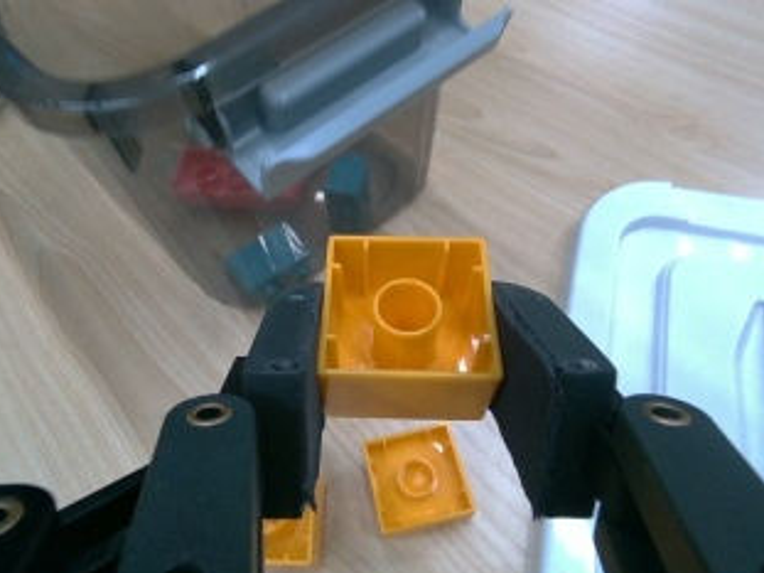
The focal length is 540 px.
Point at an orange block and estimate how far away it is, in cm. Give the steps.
Location: (416, 470)
Edge pixels: (408, 434), (429, 525)
Size in pixels = √((429 - 408)² + (525 - 434)²) = 93 px
Real size ≈ 3.1 cm
Distance from the camera = focal length × real size / size in pixels = 540 × 3.1 / 93 = 18.0 cm
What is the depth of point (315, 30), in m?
0.137
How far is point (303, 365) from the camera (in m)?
0.076
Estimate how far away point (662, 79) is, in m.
0.297
